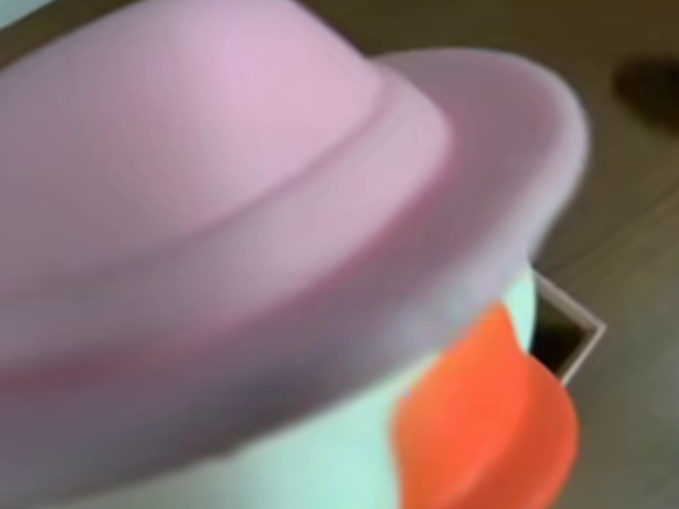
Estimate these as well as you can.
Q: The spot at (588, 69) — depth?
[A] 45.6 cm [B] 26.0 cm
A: A
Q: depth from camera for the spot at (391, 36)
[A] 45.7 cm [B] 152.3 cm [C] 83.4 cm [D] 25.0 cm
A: A
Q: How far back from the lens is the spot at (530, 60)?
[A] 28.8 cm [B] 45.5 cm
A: B
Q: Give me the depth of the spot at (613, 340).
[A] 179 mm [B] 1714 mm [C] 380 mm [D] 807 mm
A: C
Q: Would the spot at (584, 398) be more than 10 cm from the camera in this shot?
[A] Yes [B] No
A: A
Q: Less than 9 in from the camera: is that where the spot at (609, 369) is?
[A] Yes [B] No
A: B
